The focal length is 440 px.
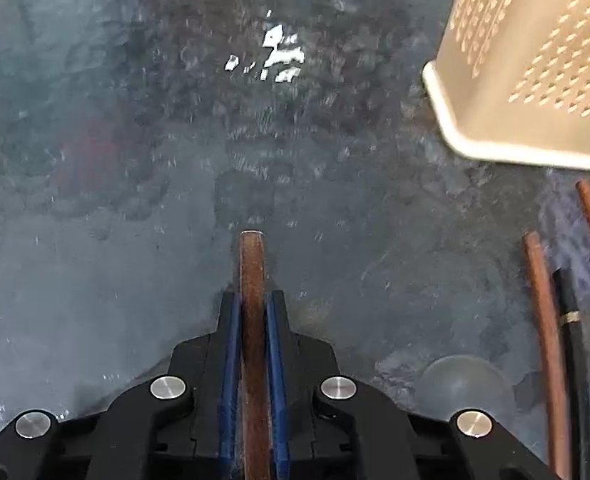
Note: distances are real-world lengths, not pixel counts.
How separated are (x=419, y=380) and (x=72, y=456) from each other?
110 millimetres

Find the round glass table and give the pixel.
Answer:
(113,110)

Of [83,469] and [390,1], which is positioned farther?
[390,1]

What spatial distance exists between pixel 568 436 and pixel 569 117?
0.444 feet

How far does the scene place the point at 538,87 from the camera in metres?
0.152

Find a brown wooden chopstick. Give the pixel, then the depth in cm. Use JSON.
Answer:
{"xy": [253, 261], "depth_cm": 13.4}

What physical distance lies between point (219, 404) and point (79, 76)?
0.175 meters

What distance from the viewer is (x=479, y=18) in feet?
0.495

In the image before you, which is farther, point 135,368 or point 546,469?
point 135,368

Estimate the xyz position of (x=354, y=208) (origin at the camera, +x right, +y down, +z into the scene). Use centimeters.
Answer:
(2.3, -1.2, 16.8)

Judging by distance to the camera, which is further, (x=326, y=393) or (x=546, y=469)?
(x=326, y=393)

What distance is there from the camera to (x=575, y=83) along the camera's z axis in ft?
0.485

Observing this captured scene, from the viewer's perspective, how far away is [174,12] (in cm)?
21.5

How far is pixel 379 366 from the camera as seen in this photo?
0.140m

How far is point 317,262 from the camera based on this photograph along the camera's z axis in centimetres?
15.5

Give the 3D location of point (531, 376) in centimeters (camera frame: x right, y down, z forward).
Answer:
(9.0, 5.4, 14.4)

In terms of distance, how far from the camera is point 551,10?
11.5 cm

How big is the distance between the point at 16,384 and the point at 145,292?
5.6 cm

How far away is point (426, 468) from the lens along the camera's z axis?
0.072 meters
